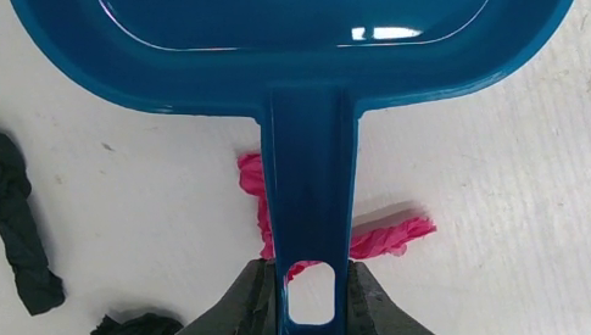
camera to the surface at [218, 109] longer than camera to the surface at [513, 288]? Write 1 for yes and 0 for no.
0
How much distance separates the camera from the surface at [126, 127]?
The depth at the surface at [126, 127] is 26.7 cm.
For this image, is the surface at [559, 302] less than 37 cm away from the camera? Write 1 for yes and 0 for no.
1
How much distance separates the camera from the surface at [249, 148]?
The distance between the lens and the surface at [249, 148] is 25.8 cm.
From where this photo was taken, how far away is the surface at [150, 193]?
The surface at [150, 193] sits 27.4 cm from the camera.
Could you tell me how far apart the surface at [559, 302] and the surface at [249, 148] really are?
The direct distance between the surface at [559, 302] and the surface at [249, 148] works out to 17.2 cm.
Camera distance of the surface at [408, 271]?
Looking through the camera, the surface at [408, 271] is about 26.0 cm away.
